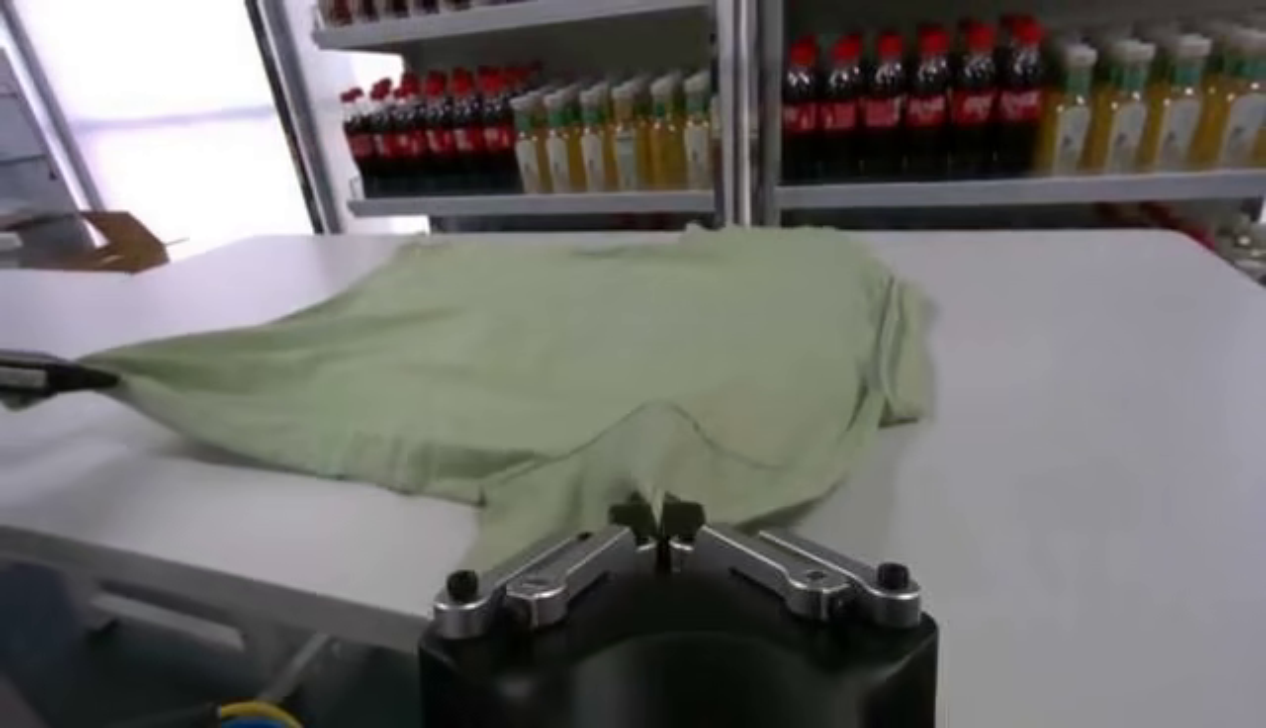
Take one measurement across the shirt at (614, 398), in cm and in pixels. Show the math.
True size ≈ 53.7 cm
Opposite edges: (147, 415), (934, 388)
Size in the image = sqrt((934 - 147)^2 + (415 - 388)^2) = 787 px
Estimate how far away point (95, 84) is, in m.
2.46
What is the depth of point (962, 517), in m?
0.33
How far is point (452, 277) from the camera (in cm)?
68.5
